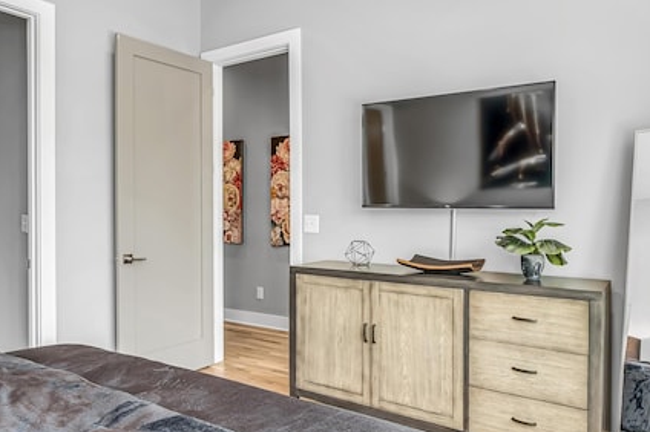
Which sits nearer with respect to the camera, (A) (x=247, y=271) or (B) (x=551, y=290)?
(B) (x=551, y=290)

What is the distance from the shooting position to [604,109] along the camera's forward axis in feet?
8.12

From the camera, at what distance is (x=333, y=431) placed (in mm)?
1139

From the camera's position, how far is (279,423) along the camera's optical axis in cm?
119

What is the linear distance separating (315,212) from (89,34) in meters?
1.82

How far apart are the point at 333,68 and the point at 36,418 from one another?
275 centimetres

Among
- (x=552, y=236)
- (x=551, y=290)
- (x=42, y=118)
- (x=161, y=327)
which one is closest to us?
(x=551, y=290)

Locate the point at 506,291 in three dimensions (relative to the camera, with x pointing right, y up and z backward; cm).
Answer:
(81, -34, -232)

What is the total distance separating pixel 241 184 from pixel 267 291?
118cm

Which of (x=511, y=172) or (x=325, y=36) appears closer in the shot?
(x=511, y=172)

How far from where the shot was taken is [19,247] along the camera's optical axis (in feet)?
11.2

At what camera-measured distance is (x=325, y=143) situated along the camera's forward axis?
345 cm

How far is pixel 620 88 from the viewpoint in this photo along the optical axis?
2432mm

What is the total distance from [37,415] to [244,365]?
302 cm

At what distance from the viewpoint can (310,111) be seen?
3.52m

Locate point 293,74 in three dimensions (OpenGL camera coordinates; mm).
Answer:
(-212, 967, -3571)

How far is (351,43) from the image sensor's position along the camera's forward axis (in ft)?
10.9

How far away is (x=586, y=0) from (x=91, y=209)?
3048 millimetres

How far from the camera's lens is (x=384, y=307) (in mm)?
2687

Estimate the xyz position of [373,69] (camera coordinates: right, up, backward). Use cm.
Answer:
(30, 90, -322)

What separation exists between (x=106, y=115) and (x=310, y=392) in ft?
7.13

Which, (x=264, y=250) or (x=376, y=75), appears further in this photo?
(x=264, y=250)

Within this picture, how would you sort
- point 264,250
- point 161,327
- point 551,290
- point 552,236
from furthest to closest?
1. point 264,250
2. point 161,327
3. point 552,236
4. point 551,290
